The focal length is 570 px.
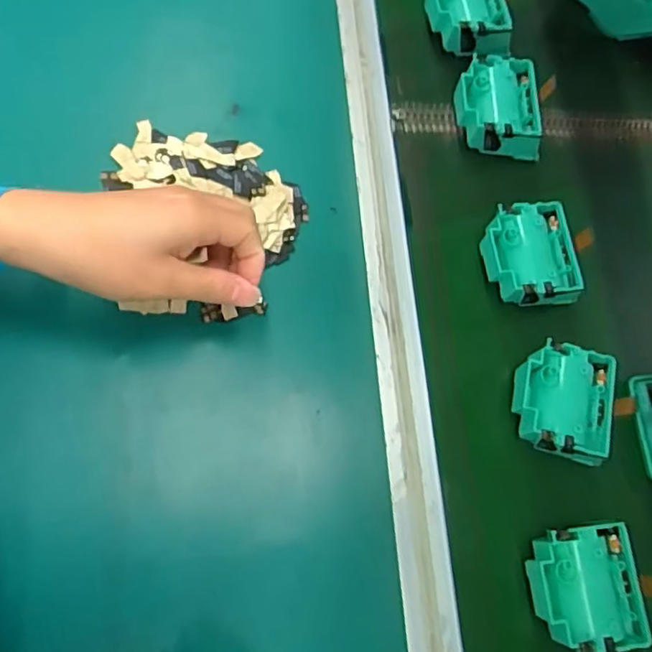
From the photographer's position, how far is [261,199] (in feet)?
1.443

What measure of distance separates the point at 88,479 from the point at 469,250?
1.244ft

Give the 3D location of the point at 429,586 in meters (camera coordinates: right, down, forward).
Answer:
(0.068, 0.173, 0.378)

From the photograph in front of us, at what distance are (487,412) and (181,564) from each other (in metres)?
0.279

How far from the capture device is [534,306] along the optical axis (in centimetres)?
45.8

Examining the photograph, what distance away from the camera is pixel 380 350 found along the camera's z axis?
42.5 cm

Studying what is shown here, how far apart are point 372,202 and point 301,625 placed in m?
0.337

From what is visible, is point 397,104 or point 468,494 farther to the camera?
point 397,104

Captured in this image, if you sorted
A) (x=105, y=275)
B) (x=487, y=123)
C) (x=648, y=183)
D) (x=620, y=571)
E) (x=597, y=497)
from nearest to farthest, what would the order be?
1. (x=105, y=275)
2. (x=620, y=571)
3. (x=597, y=497)
4. (x=487, y=123)
5. (x=648, y=183)

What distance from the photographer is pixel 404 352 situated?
42.1cm

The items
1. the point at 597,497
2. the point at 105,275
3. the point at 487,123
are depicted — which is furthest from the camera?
the point at 487,123

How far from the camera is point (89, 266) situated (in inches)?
12.03

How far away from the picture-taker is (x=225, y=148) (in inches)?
17.85

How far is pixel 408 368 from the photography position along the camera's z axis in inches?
16.48

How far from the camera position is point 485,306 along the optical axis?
1.512 ft

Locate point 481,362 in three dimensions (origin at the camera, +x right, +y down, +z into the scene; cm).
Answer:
(12.2, 2.9, 44.6)

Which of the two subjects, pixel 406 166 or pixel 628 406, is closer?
pixel 628 406

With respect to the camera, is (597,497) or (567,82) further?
(567,82)

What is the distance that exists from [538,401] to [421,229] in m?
0.170

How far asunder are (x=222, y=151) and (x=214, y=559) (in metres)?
0.335

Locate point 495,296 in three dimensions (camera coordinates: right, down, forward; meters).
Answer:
(0.137, -0.024, 0.463)

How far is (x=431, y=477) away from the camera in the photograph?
0.403 metres

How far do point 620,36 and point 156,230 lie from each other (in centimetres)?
51.9
